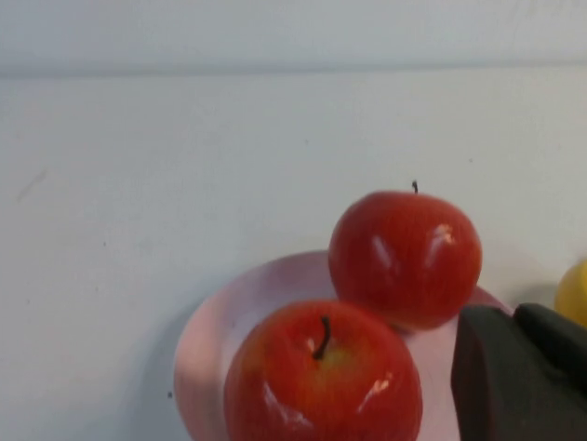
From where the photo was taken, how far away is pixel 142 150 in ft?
1.724

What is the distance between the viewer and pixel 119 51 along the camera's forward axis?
0.643 m

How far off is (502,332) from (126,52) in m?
0.629

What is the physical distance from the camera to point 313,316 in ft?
0.723

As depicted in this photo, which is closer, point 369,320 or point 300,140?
point 369,320

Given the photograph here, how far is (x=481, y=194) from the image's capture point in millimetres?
450

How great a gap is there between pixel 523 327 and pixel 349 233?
0.599 ft

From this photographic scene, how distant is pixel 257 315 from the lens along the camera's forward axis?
330 millimetres

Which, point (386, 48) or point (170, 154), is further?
point (386, 48)

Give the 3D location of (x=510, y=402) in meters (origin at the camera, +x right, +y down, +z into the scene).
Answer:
(0.029, 0.024, 0.075)

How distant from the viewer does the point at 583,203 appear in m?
0.437

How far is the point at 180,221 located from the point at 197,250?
0.042m

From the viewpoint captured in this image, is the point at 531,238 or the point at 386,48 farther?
the point at 386,48

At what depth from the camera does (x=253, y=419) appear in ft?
0.666

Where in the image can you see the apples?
(322,382)

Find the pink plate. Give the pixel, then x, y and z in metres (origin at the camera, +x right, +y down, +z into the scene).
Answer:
(219, 323), at (-0.041, 0.057, 0.312)

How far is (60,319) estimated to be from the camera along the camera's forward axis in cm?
33.3

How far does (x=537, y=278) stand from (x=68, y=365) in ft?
0.932

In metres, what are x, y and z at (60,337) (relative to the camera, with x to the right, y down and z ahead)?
(-0.133, 0.067, 0.320)
